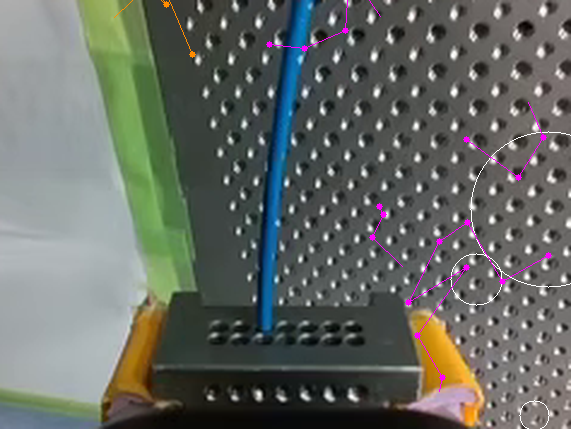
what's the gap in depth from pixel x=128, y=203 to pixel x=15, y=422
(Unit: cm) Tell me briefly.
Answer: In this image, pixel x=15, y=422 is behind pixel x=128, y=203 by roughly 24.7 cm.
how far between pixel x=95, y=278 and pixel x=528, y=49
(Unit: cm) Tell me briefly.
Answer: Pixel x=528, y=49 lies at a distance from pixel x=95, y=278 of about 35.6 cm.
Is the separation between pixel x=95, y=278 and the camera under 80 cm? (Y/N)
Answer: Y
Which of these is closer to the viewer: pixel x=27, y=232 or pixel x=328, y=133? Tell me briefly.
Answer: Comparing pixel x=27, y=232 and pixel x=328, y=133, the smaller distance from the camera belongs to pixel x=328, y=133.
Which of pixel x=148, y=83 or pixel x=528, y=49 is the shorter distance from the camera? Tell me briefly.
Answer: Of pixel x=148, y=83 and pixel x=528, y=49, the shallower in depth is pixel x=528, y=49.
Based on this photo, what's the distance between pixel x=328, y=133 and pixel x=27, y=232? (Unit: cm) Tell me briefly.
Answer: Pixel x=328, y=133 and pixel x=27, y=232 are 27.0 cm apart.
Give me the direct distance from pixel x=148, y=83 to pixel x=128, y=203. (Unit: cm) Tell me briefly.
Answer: The Euclidean distance from pixel x=148, y=83 to pixel x=128, y=203 measures 9.9 cm.
